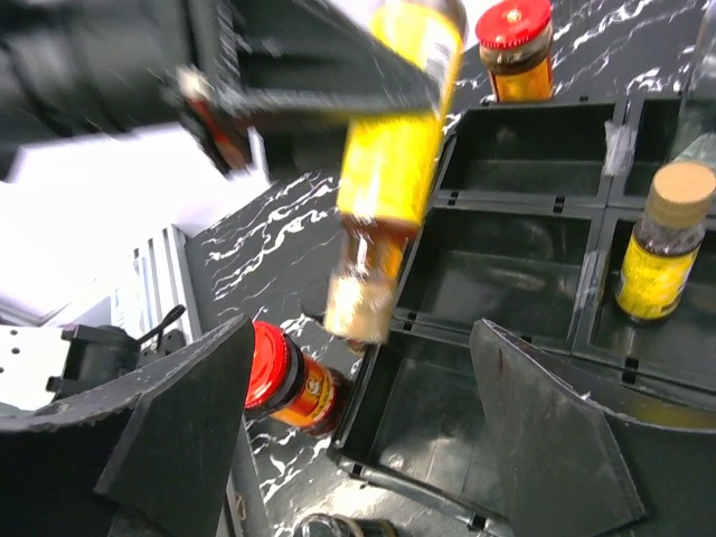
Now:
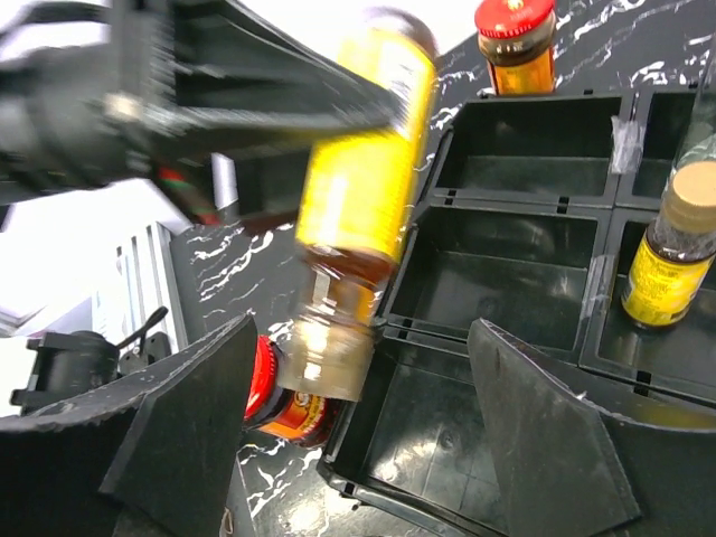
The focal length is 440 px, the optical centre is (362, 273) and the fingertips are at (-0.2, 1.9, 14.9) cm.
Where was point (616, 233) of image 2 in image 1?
[608, 231]
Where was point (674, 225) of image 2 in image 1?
[657, 221]
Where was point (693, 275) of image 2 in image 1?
[678, 269]
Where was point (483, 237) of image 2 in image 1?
[485, 237]
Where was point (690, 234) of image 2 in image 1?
[672, 229]
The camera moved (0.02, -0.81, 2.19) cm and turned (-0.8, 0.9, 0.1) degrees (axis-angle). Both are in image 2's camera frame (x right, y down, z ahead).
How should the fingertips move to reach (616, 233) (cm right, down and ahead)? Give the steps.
Match in image 1: (608, 231)
Lens distortion: small
Without the rotation = (608, 231) rotated by (0.8, -0.9, -0.1) degrees = (599, 225)
Disparity in x = 599 − 616 = -17 px
Pixels from centre = 599 − 362 = 237 px
Depth = (focal length × move right − pixels from centre × move ahead) ÷ disparity = (440 × 0.02 − 237 × 2.19) ÷ (-17) = (8.8 − 519.03) ÷ (-17) = -510.23 ÷ (-17) = 30.0 cm
Right of the camera ≈ 17.6 cm
Down from the camera ≈ -2.8 cm
From the fingertips = (right, down, depth) − fingertips = (17.6, -2.8, 30.0) − (-0.2, 1.9, 14.9) = (17.8, -4.7, 15.1) cm
Would the fingertips close on that exact spot? no
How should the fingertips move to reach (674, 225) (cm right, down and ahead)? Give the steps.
Match in image 1: (657, 221)
Lens distortion: small
Without the rotation = (657, 221) rotated by (0.8, -0.9, -0.1) degrees = (647, 215)
Disparity in x = 647 − 674 = -27 px
Pixels from centre = 647 − 362 = 285 px
Depth = (focal length × move right − pixels from centre × move ahead) ÷ disparity = (440 × 0.02 − 285 × 2.19) ÷ (-27) = (8.8 − 624.15) ÷ (-27) = -615.35 ÷ (-27) = 22.8 cm
Right of the camera ≈ 16.4 cm
Down from the camera ≈ -2.5 cm
From the fingertips = (right, down, depth) − fingertips = (16.4, -2.5, 22.8) − (-0.2, 1.9, 14.9) = (16.6, -4.4, 7.9) cm
Would the fingertips close on that exact spot? no
